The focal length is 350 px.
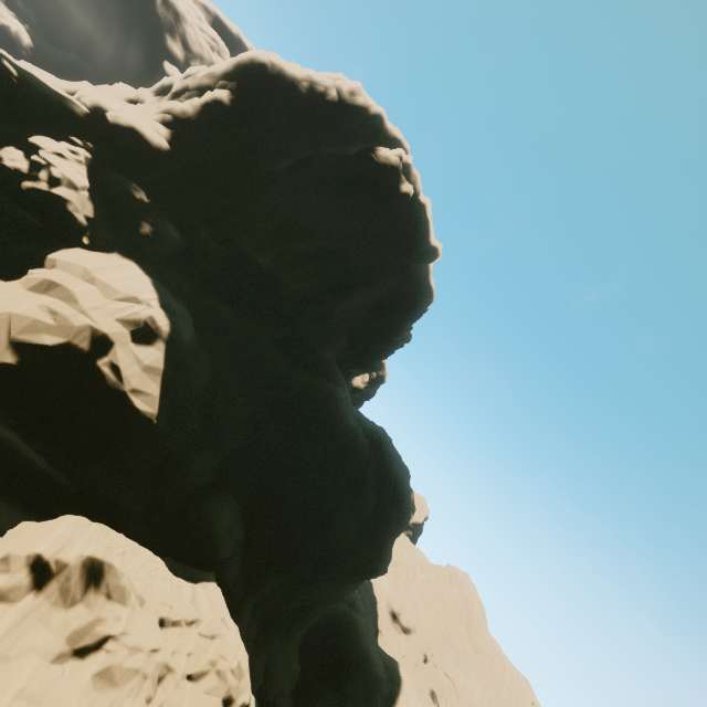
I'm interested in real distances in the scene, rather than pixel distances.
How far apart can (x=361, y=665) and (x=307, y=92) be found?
51.1m

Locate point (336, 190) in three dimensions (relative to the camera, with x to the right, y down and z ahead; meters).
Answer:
(-1.34, -12.78, 27.72)

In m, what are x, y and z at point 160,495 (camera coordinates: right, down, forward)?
(-11.73, 8.64, 21.52)

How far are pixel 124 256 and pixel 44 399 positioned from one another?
932 cm

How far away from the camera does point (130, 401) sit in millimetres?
18344

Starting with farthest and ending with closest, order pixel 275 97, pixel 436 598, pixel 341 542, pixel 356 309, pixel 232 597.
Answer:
pixel 436 598 → pixel 356 309 → pixel 341 542 → pixel 275 97 → pixel 232 597

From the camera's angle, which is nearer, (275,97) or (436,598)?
(275,97)

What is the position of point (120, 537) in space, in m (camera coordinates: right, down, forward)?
(-10.12, 8.01, 15.39)

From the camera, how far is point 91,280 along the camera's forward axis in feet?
60.7

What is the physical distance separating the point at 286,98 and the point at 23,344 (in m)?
24.0

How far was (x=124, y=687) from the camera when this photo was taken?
38.7 ft

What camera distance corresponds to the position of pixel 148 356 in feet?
64.3

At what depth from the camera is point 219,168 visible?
87.8 ft

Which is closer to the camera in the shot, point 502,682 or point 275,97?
point 275,97

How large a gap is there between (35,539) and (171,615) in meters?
6.49

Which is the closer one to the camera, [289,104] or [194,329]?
[194,329]

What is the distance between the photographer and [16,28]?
6769 cm

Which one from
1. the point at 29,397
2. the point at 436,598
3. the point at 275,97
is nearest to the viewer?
the point at 29,397

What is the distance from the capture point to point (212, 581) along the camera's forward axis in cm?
1952

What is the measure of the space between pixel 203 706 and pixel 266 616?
15.3 meters

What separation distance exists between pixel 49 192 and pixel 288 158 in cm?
1608

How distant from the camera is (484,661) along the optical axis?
2640 inches

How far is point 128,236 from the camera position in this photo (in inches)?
887
